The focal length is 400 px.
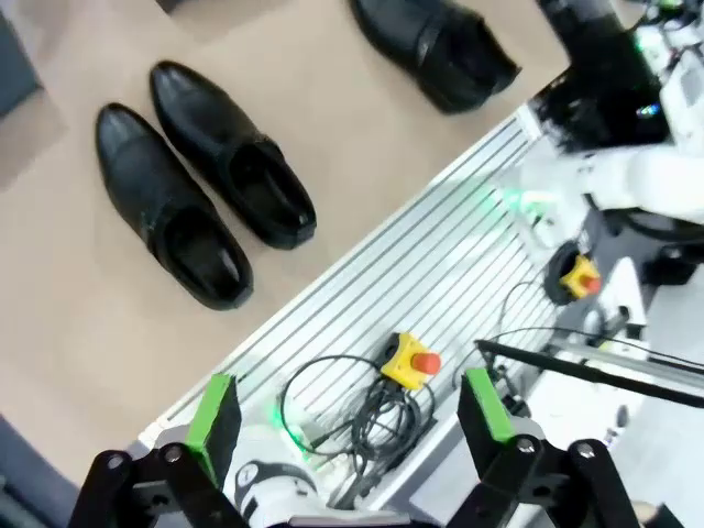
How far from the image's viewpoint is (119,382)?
16.12 inches

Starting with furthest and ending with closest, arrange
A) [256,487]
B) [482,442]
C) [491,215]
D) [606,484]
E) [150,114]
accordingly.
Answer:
[491,215], [256,487], [150,114], [482,442], [606,484]

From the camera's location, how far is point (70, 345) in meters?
0.382

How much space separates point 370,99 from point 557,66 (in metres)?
0.495

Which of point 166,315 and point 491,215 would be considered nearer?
point 166,315

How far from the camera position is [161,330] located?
42.9cm

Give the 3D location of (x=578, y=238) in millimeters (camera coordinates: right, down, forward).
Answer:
(586, -82, 917)

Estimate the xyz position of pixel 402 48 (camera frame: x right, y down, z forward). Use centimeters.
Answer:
(7.1, -31.0, 49.8)

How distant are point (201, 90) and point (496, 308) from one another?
2.316 feet

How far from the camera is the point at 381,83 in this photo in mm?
530

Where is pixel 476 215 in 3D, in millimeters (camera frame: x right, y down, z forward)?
(257, -112, 785)

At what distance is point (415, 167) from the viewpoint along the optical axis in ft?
1.834

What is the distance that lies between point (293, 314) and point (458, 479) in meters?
0.505

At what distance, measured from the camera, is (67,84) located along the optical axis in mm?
356

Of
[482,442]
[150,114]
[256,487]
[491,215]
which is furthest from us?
[491,215]

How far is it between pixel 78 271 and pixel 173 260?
14.3 centimetres

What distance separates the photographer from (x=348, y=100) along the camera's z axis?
1.677ft

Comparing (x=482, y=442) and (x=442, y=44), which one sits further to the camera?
(x=442, y=44)

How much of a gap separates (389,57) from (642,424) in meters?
2.257

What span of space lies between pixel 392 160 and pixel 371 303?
0.865 ft

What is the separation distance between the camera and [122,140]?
1.171 feet

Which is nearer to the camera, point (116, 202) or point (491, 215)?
point (116, 202)

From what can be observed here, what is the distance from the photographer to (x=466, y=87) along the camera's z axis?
502 mm
